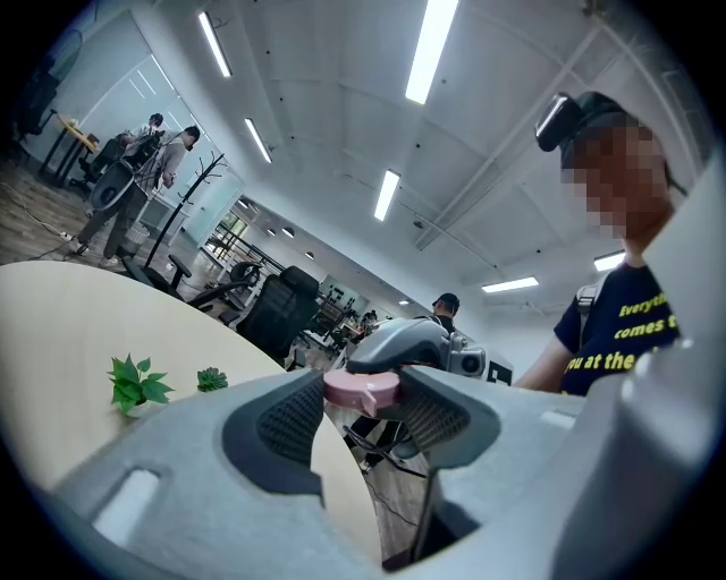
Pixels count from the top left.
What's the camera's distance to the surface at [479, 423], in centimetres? 4
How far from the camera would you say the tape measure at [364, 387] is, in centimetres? 8
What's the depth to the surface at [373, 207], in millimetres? 4235
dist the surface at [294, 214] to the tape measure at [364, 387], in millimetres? 4906
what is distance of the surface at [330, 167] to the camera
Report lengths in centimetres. 369
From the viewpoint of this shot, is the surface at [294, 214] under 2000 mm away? no
